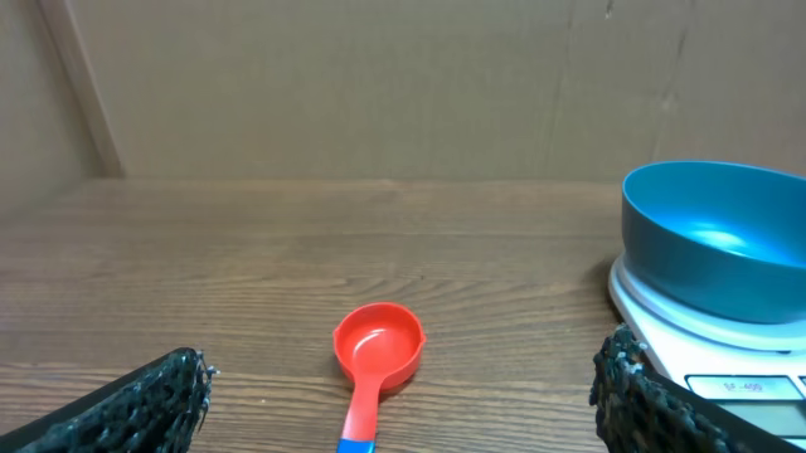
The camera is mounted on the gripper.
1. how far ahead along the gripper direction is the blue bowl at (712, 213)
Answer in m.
0.271 meters.
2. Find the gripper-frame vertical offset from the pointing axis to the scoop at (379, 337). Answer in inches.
5.6 inches down.
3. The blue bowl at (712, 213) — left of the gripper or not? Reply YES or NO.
NO.
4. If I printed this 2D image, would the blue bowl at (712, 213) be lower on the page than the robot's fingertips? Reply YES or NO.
NO.
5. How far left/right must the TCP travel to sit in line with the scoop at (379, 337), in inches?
0.7 inches to the left.
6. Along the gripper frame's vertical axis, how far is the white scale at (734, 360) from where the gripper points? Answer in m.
0.130 meters down.
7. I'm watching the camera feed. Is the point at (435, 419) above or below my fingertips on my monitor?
Below.
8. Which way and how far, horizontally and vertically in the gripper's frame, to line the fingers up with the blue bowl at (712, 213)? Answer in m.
0.283 meters to the right and 0.081 meters down.
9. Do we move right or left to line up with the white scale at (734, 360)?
Right.
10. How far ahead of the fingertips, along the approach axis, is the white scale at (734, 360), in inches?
5.4 inches.
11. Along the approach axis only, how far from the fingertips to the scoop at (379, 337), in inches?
6.9 inches.
